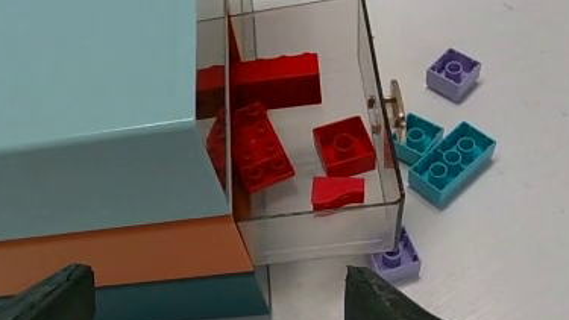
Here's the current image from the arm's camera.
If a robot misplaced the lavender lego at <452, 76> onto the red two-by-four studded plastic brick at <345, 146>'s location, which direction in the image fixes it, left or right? Right.
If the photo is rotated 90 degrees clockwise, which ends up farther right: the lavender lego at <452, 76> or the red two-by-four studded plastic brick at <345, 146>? The lavender lego.
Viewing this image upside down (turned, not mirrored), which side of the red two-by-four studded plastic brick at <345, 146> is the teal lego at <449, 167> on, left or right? Left.
